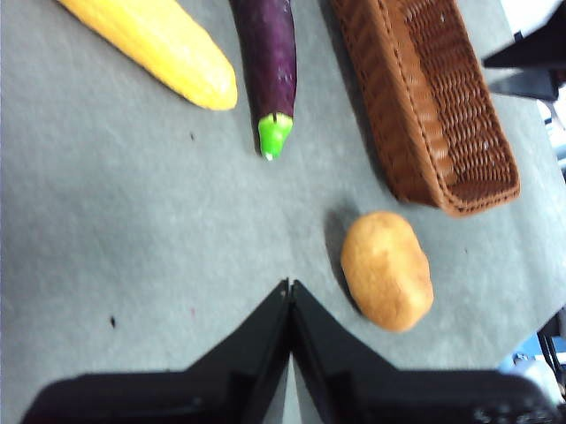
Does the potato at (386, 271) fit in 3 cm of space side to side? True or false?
False.
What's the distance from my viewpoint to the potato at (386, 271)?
About 27.7 cm.
